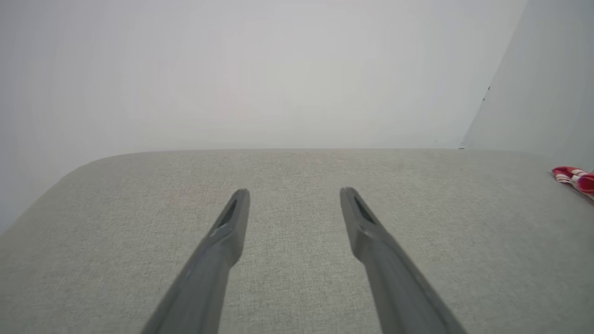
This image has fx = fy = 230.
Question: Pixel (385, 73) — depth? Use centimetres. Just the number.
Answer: 54.6

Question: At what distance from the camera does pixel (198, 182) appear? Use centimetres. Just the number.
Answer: 32.0

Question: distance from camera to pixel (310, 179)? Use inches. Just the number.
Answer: 12.9

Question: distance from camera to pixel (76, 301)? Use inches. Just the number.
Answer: 7.1

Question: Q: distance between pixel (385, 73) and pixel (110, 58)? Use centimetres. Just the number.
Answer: 58.5

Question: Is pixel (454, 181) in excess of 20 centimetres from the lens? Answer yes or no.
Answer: Yes.

